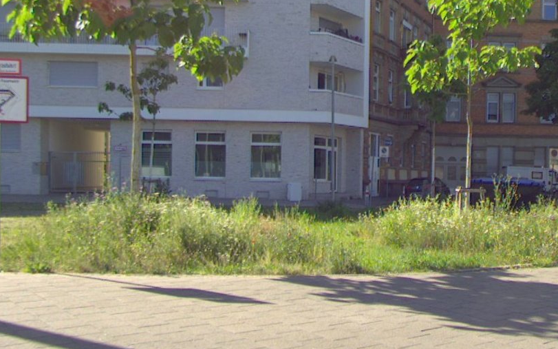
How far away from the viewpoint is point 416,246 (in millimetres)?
11479

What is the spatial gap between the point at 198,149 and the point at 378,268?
30071mm

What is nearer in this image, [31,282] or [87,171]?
[31,282]

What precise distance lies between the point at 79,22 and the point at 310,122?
25.5 meters

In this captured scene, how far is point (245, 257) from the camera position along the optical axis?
9.79m

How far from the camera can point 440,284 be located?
323 inches

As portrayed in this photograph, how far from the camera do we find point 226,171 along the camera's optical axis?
3492 cm

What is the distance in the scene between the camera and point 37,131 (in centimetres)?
3551

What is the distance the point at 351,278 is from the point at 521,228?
504 cm

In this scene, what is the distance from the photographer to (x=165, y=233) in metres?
10.3

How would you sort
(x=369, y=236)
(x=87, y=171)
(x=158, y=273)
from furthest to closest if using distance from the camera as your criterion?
(x=87, y=171)
(x=369, y=236)
(x=158, y=273)

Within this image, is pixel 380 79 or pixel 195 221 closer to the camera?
pixel 195 221

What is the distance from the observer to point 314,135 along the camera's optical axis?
1394 inches

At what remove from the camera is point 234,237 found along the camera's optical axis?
10.5 m

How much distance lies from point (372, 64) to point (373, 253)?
92.8 ft

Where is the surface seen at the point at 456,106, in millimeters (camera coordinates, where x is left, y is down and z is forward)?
(-12998, -4796, 48942)

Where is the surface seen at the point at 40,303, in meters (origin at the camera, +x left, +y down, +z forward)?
(2.26, 1.19, 6.73)

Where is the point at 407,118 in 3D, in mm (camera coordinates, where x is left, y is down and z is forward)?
(-8086, -3372, 42346)

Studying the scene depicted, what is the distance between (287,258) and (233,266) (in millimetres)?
944

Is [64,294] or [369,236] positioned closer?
[64,294]

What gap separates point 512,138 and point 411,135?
10.7 meters

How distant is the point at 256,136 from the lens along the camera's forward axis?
115 feet

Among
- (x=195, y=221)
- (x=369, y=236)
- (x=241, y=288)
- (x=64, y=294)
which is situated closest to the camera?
(x=64, y=294)
